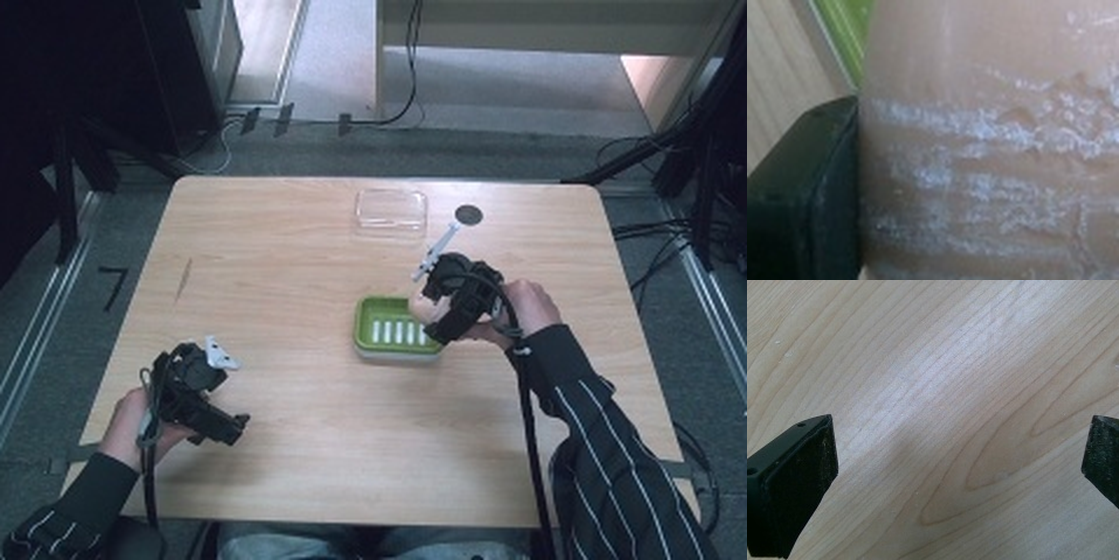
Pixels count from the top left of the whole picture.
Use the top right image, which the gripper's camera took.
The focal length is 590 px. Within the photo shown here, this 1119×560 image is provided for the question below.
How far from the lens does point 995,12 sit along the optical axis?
2.71 inches

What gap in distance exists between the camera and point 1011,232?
7.4 cm

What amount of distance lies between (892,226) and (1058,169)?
0.02 meters

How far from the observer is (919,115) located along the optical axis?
7.3 centimetres

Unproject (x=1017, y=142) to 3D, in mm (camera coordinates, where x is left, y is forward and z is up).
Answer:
(-10, 71, 0)

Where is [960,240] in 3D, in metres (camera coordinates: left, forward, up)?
(-0.004, 0.075, -0.013)

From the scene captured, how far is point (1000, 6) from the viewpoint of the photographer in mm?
69

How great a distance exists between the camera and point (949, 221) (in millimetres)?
75

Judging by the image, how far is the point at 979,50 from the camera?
0.07 meters

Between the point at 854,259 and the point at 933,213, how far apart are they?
0.57 inches

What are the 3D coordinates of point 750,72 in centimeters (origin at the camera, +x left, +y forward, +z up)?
(5.6, 19.3, 2.1)

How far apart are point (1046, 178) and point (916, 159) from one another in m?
0.02

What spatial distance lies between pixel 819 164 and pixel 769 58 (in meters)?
0.13

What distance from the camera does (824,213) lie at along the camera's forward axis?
7.1 cm

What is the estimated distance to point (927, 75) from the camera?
0.07 meters

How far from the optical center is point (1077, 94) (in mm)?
69
